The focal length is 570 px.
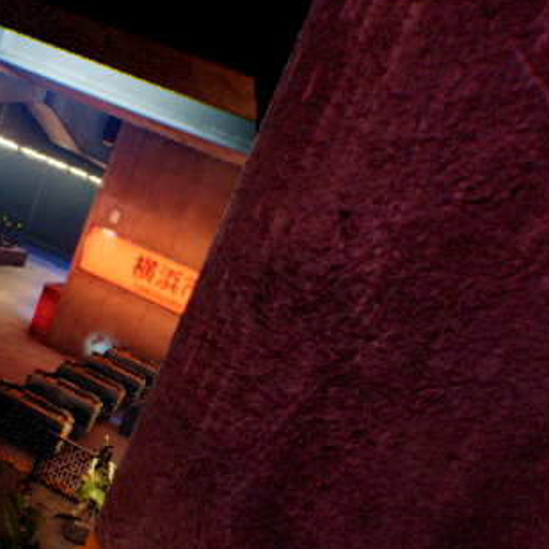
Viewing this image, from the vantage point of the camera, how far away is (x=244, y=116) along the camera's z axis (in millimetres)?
7982

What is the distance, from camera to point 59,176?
46.6m

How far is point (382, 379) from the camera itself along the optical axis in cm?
180

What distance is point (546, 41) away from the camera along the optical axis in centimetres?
178

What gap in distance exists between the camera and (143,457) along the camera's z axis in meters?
1.97

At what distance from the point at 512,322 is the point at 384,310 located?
340 millimetres

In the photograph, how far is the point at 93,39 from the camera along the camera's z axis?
7042 millimetres

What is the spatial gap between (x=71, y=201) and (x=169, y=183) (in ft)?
103

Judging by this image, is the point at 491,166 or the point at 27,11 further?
the point at 27,11

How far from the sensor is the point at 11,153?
45842 millimetres

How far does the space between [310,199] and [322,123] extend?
0.23 meters

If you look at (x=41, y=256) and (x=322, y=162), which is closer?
(x=322, y=162)

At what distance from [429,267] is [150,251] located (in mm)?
18192

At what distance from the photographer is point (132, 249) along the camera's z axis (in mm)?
19401

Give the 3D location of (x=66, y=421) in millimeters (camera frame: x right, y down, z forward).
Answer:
(-4646, 3268, 11803)

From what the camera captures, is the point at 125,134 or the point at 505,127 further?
the point at 125,134

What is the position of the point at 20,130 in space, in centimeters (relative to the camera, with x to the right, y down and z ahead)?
(-912, -512, 2008)

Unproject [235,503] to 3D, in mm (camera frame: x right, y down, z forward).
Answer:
(-130, 773, 1836)

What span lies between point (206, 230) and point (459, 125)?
17.8 metres

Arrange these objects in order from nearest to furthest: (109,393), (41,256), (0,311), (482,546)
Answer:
(482,546), (109,393), (0,311), (41,256)

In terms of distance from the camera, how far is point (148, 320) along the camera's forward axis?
19526 mm

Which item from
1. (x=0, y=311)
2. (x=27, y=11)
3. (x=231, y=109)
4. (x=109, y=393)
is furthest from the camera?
(x=0, y=311)

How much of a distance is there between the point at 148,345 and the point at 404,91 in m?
18.6
